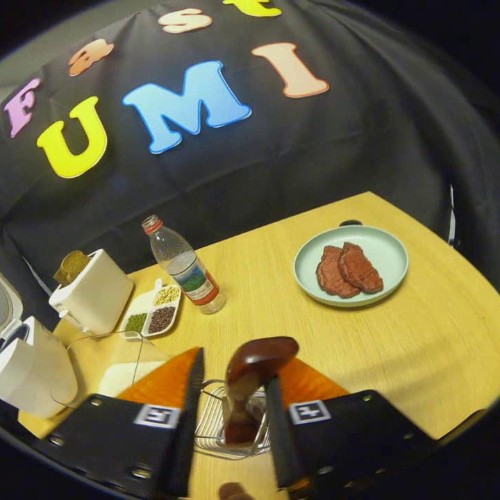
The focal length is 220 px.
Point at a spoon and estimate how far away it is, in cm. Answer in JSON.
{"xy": [250, 385], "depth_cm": 9.5}
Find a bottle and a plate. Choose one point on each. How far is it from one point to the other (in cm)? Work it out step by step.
Bottle: pixel (185, 267), depth ≈ 35.1 cm
Plate: pixel (392, 267), depth ≈ 28.8 cm
Offset in the image plane ≈ 33.1 cm
Depth offset = 35.1 − 28.8 = 6.3 cm
Distance = √(offset in the image plane² + depth offset²) = √(33.1² + 6.3²) = 33.7 cm
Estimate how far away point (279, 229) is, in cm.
56.0
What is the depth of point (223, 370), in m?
0.287
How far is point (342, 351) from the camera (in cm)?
23.2
